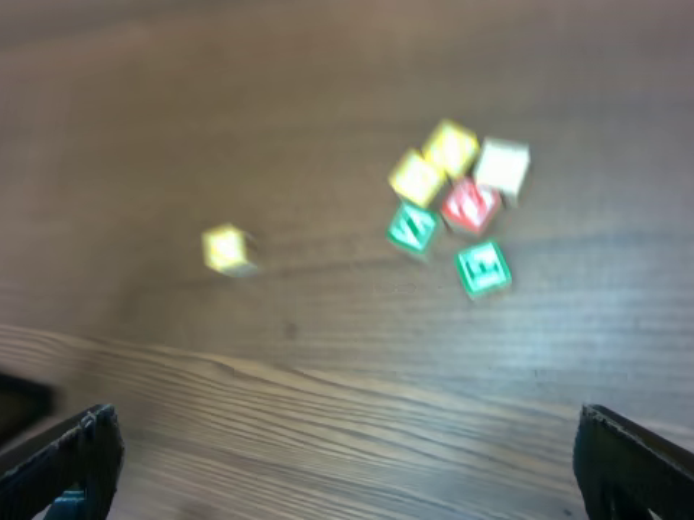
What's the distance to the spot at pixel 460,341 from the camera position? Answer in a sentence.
The spot at pixel 460,341 is at a depth of 332 mm.

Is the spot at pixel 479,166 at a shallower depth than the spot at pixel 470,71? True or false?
true

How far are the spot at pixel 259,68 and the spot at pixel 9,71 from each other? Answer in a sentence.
Going straight from the spot at pixel 259,68 to the spot at pixel 9,71 covers 432 mm.

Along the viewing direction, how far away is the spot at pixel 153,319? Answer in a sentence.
The z-distance from the camera to the spot at pixel 153,319 is 439 mm.

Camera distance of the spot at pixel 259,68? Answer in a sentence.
The depth at the spot at pixel 259,68 is 474 mm.

